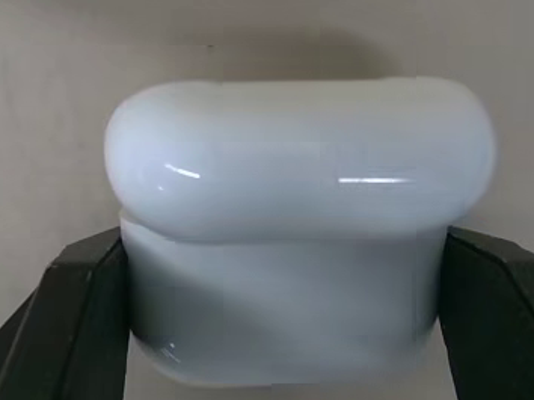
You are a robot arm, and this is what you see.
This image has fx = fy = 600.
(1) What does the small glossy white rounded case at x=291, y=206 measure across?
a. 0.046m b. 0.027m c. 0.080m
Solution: a.
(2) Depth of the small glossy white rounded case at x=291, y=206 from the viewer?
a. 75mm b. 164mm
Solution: a.
